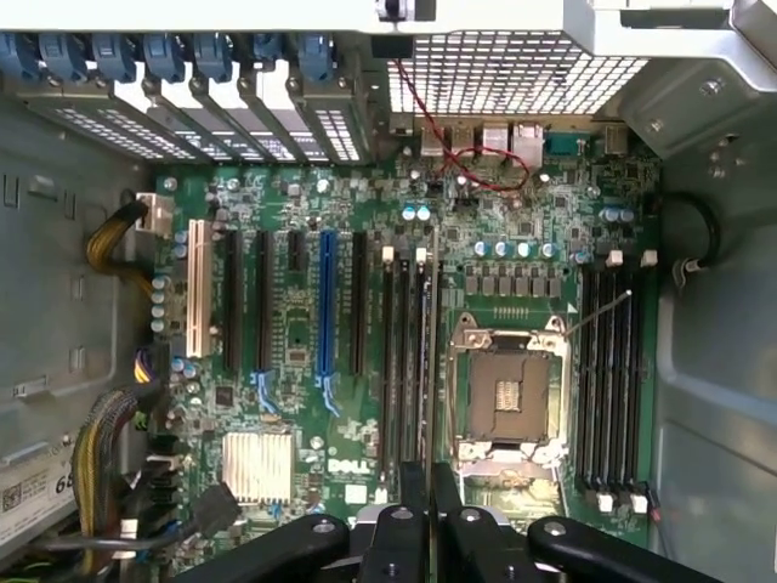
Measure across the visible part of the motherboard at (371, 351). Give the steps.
Real span ≈ 30.8 cm
Edge pixels: (171, 363), (654, 336)
Span in the image = √((654 − 171)² + (363 − 336)²) = 484 px
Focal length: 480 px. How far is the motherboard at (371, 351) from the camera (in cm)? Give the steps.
Depth = focal length × real span ÷ span in the image = 480 × 30.8 ÷ 484 = 30.5 cm
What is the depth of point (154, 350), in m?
0.295
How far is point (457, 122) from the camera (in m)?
0.277
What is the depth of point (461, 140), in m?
0.288
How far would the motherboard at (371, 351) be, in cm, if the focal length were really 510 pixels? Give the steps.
Depth = focal length × real span ÷ span in the image = 510 × 30.8 ÷ 484 = 32.5 cm
